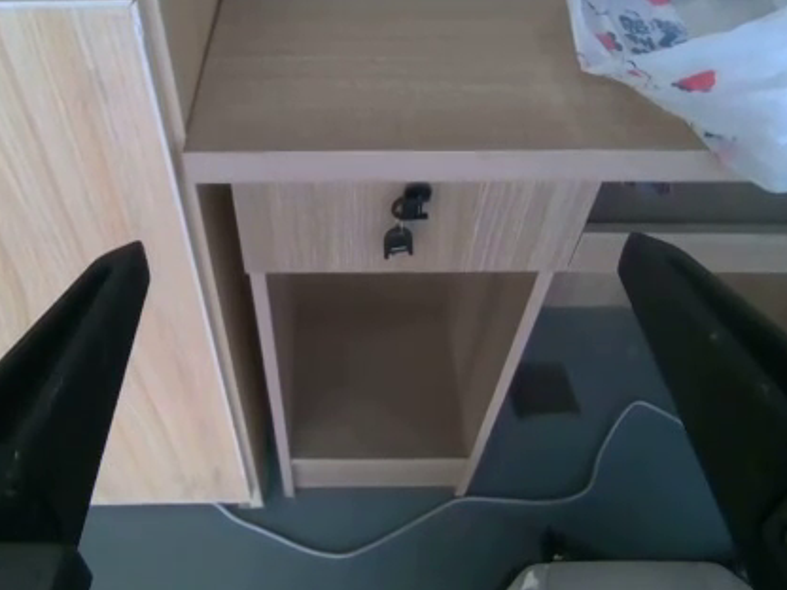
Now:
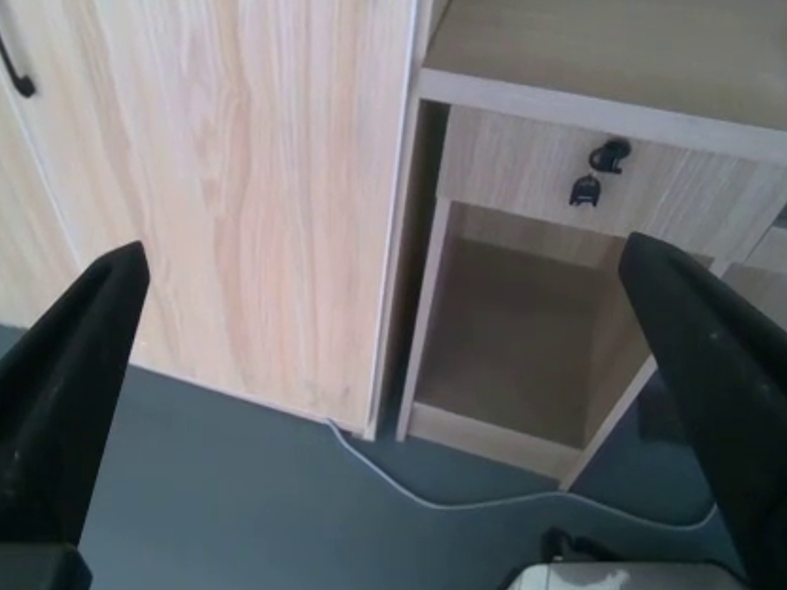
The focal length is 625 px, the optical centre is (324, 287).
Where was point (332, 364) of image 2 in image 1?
[191, 454]
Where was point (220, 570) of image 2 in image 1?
out of view
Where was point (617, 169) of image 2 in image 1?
[423, 214]
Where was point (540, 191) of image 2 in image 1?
[353, 249]
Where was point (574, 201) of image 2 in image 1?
[389, 253]
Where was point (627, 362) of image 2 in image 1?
[487, 363]
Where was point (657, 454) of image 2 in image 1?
[536, 432]
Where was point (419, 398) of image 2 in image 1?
[296, 455]
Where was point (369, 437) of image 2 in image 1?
[257, 504]
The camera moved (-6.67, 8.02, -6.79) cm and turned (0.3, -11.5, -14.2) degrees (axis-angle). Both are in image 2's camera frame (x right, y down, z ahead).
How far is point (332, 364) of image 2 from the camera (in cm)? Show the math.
In image 1: (191, 454)
Lens distortion: small
Without the rotation = (191, 454) rotated by (-0.3, 11.5, 14.2) degrees = (281, 431)
Shift in y = 431 - 364 = 67 px
Pixels from centre = 431 - 287 = 144 px
Depth = (focal length · move down - pixels from centre · move ahead) / shift = (625 · 8.02 - 144 · (-6.79)) / 67 = (5012.5 - (-977.76)) / 67 = 5990.26 / 67 = 89.4 cm
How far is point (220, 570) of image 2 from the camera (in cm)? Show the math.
In image 1: out of view, so can't triangulate
Depth ≈ 95.3 cm
